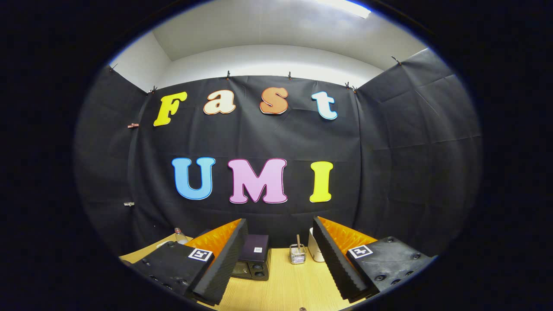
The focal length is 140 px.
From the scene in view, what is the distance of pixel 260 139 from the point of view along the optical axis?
860 millimetres

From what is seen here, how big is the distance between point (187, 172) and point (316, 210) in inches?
35.85

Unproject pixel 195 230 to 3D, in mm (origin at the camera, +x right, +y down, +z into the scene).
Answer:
(-603, 594, 708)

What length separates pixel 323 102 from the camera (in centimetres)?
96.9

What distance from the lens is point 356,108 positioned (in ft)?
3.300

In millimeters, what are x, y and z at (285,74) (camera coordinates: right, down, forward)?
(47, -858, 1033)

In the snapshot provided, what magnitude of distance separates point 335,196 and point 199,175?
914mm

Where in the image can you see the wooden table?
(285, 285)

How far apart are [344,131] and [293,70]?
807 millimetres

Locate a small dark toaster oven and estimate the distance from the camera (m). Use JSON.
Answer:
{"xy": [254, 257], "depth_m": 0.376}

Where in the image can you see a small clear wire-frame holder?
(297,254)

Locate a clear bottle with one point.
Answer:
(180, 236)

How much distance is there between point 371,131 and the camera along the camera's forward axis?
0.913m

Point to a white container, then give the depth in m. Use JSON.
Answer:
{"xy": [314, 250], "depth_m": 0.562}

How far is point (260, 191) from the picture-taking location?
81.5 cm

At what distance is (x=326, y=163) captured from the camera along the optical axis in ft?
2.947

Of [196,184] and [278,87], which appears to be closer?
[196,184]

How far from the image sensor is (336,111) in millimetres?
972

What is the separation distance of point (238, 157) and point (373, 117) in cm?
107.8

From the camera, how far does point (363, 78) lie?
3.810ft
